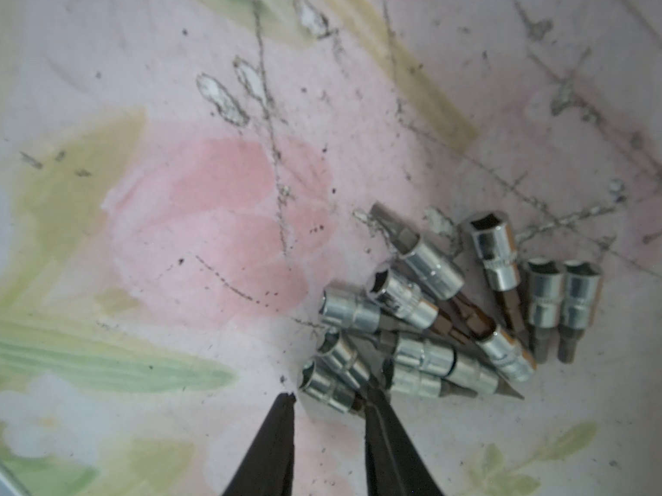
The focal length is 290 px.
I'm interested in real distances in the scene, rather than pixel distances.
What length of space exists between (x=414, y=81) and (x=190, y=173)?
0.218 feet

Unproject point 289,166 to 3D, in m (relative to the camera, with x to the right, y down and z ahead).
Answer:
(-0.012, -0.022, 0.083)

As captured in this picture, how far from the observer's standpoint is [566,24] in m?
0.073

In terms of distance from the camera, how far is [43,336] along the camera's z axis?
99 mm

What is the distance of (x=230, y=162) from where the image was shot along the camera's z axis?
0.082 m

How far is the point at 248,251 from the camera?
0.297ft

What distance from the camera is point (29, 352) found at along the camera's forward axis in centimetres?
10.1

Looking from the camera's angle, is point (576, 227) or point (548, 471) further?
point (548, 471)

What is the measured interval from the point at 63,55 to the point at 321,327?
0.330ft

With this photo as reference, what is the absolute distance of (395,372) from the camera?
94mm

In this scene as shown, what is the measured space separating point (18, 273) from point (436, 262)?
0.130 m

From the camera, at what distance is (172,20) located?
0.233 ft

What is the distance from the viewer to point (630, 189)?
0.087 meters

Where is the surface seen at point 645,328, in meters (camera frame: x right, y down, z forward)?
(0.109, 0.026, 0.103)

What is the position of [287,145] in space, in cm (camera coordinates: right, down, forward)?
(-1.2, -2.7, 8.1)

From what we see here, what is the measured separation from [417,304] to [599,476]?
12.2 cm

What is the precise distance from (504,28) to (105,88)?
0.344ft

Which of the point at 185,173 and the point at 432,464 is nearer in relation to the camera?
the point at 185,173

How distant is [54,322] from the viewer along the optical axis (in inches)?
3.82

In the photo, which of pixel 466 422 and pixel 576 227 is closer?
pixel 576 227

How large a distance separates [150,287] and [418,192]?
8.9 centimetres
